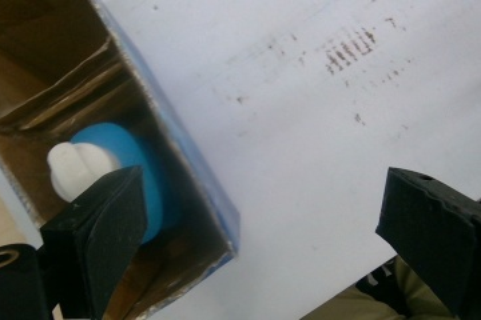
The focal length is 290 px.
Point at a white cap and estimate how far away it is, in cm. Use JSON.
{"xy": [79, 162], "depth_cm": 14.6}
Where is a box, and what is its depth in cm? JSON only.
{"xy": [50, 75], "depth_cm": 31.4}
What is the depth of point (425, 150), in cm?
35.1
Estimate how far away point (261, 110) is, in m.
0.350
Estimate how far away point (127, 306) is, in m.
0.207
